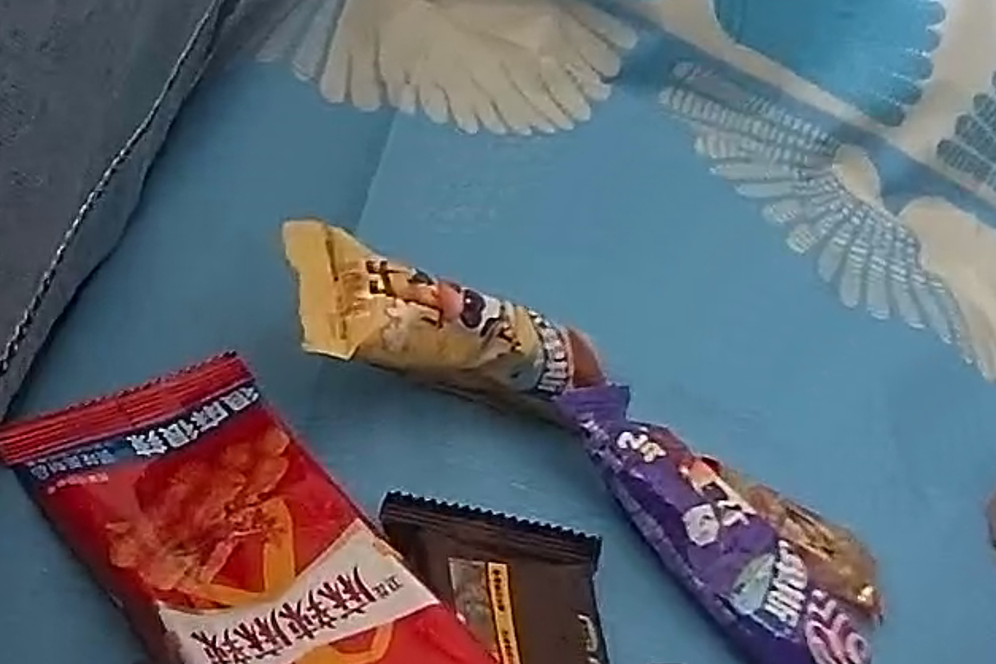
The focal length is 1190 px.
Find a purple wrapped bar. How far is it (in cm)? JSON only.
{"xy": [731, 574], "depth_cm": 29.0}
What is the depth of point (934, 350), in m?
0.469
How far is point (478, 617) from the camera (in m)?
0.247
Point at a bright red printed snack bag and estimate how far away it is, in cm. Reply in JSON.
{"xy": [318, 661], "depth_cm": 22.6}
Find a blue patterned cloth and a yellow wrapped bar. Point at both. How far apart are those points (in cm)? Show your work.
Blue patterned cloth: pixel (850, 359), depth ~ 43.3 cm
Yellow wrapped bar: pixel (421, 328), depth ~ 28.1 cm
Difference in the image plane ~ 16.5 cm
Depth difference = 43.3 - 28.1 = 15.2 cm
Distance = sqrt(difference in the image plane**2 + depth difference**2) = sqrt(16.5**2 + 15.2**2) = 22.4 cm
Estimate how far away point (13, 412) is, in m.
0.269
